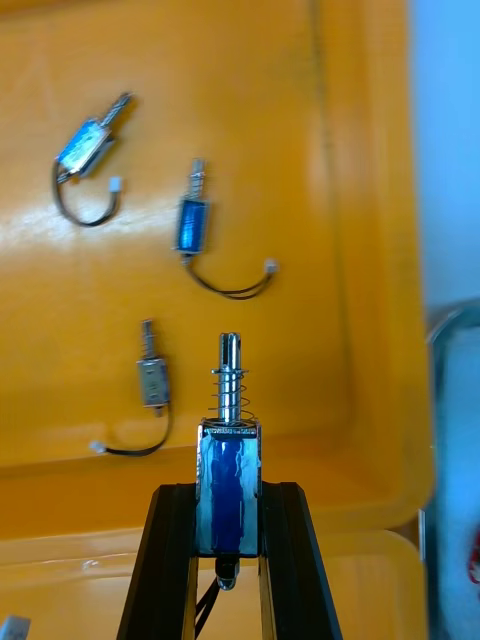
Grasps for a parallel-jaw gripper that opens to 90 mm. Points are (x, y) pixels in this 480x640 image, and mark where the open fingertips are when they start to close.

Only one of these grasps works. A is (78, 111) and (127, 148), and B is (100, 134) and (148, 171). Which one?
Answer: A

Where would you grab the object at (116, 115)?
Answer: [[75, 113], [126, 155]]

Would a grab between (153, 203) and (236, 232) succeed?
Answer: Yes

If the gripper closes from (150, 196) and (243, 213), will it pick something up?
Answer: Yes

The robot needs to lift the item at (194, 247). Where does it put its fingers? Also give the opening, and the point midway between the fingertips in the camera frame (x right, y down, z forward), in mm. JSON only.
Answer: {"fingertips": [[164, 202], [227, 212]], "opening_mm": 37, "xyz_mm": [-20, -59, 225]}

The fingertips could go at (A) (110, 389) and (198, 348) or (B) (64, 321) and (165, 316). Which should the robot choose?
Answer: A

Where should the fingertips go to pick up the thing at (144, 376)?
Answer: [[125, 369], [183, 363]]

